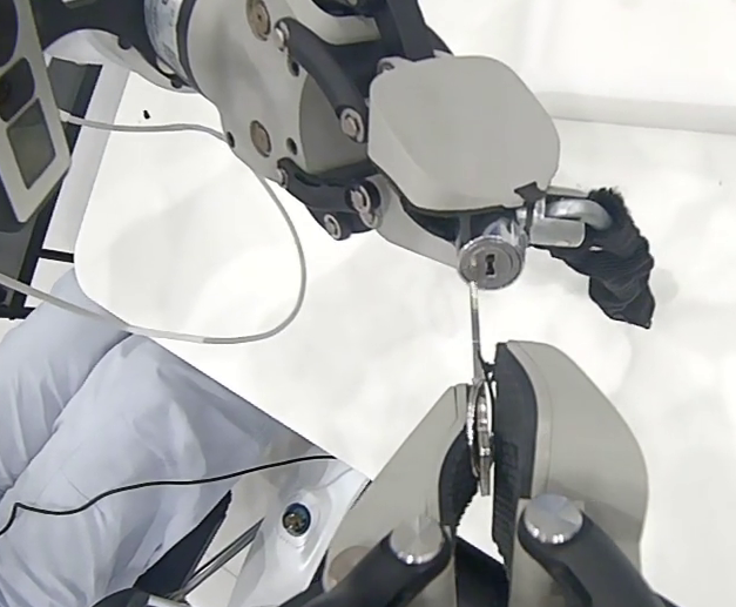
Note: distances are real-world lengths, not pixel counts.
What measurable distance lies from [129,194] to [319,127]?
1.741ft

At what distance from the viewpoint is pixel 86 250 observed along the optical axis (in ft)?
2.296

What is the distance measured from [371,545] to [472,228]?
0.306ft

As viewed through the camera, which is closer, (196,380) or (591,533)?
(591,533)

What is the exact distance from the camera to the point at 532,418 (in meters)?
0.098

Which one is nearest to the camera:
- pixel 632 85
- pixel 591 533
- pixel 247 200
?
pixel 591 533

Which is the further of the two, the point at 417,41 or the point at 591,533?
the point at 417,41

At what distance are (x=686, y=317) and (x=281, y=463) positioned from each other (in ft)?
1.846

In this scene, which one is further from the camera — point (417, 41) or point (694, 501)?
point (694, 501)

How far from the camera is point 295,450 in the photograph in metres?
0.790

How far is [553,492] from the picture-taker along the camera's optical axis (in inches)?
3.51

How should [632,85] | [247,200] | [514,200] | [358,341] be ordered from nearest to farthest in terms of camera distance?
[514,200], [632,85], [358,341], [247,200]

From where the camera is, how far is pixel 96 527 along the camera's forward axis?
75.7 cm

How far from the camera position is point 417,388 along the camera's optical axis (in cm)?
48.2

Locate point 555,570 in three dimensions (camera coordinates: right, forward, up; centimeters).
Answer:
(2.5, 7.2, -3.7)

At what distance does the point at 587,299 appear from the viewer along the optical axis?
414mm

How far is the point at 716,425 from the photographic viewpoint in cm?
35.3

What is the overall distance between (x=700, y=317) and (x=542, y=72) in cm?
22.2

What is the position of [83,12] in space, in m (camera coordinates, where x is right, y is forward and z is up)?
(-0.094, 0.222, 0.097)

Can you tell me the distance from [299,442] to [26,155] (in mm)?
663

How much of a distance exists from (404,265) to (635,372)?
215mm

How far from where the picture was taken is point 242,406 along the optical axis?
767mm

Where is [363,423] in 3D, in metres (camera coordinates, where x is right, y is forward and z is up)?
(-0.006, 0.505, -0.104)
